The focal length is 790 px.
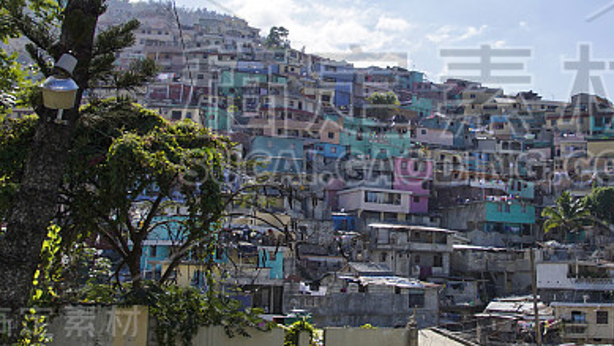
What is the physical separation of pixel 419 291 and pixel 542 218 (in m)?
23.2

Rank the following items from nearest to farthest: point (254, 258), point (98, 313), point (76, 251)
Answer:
point (98, 313)
point (76, 251)
point (254, 258)

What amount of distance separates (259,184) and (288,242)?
1.47 metres

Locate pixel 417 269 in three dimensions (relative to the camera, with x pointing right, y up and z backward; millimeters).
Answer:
(5641, -4884, -40379)

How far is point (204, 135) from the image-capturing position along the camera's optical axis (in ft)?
52.5

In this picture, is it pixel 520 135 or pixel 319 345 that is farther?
pixel 520 135

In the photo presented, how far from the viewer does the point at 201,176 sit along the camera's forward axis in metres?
14.7

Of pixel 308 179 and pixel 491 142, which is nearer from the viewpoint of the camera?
pixel 308 179

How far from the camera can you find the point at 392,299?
90.3 feet

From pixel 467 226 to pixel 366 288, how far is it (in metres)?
22.6

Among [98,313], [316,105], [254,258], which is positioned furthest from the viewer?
[316,105]

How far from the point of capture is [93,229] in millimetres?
15089

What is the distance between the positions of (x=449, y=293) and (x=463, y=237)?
861 centimetres

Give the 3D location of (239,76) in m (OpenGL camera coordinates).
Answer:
(-5.57, 8.11, -67.57)

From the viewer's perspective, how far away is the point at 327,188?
50593mm

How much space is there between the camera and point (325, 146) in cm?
5658

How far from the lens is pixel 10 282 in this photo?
26.2 feet

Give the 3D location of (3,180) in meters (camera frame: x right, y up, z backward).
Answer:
(-4.81, -0.10, -13.61)

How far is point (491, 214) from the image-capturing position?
1946 inches

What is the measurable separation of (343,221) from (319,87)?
27990 millimetres

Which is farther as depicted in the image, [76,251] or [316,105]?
[316,105]

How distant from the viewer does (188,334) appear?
13.7 m

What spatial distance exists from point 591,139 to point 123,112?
53.9 m
